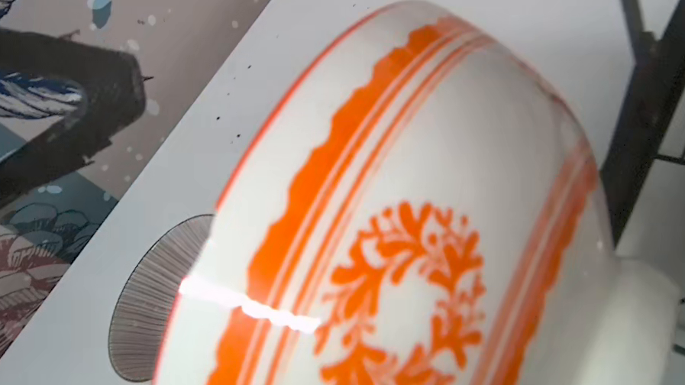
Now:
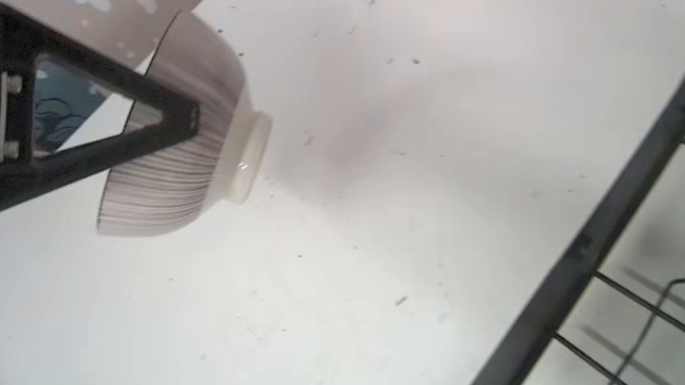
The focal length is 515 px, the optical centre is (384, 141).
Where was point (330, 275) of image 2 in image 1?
hidden
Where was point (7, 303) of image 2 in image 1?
out of view
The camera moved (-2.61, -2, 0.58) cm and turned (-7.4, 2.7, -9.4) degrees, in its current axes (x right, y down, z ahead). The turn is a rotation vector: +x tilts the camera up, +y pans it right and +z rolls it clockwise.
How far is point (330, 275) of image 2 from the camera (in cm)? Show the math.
Same point in image 1: hidden, so can't triangulate
Estimated depth ≈ 35.3 cm
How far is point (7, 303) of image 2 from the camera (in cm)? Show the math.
Same point in image 1: out of view, so can't triangulate
Estimated depth ≈ 45.2 cm
